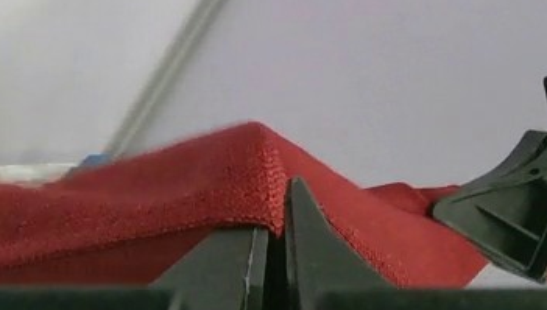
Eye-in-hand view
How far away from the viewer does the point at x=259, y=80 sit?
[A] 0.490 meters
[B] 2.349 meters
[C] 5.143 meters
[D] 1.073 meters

D

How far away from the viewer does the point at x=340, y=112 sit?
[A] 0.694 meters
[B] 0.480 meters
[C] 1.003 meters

C

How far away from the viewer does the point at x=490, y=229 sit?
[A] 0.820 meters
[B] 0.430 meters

B

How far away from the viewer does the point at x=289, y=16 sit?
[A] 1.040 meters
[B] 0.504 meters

A

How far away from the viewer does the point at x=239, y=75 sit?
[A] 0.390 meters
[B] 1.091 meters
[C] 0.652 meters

B

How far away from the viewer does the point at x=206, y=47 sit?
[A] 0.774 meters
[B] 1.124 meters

B

